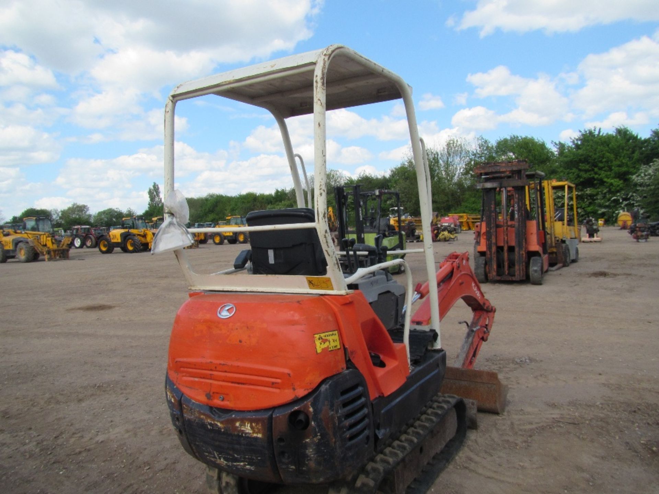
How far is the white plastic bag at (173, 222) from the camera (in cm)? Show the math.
Edges: (173, 190), (172, 251)
True size ~ 32.5 cm
Size in pixels = sqrt((173 - 172)**2 + (251 - 190)**2) = 61 px
Focal length ~ 520 px
Depth = focal length * true size / size in pixels = 520 * 32.5 / 61 = 277.0 cm
